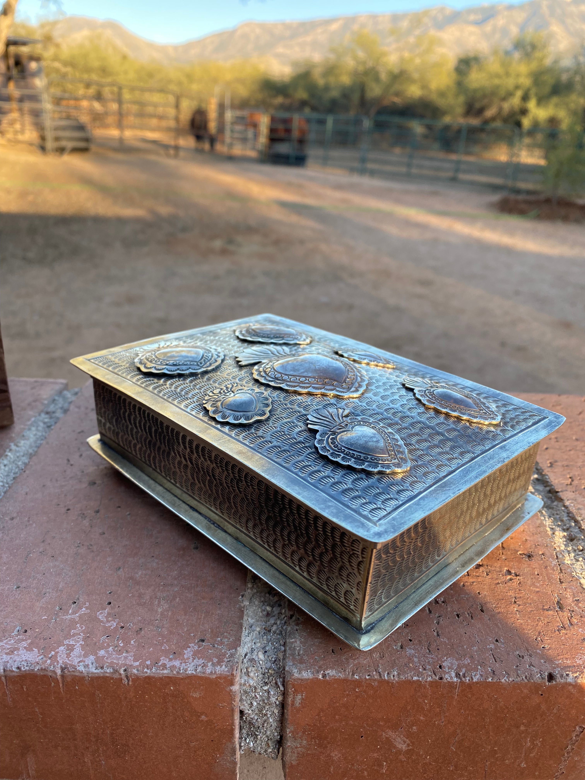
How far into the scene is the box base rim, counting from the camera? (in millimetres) 250
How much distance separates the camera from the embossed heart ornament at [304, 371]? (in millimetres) 300
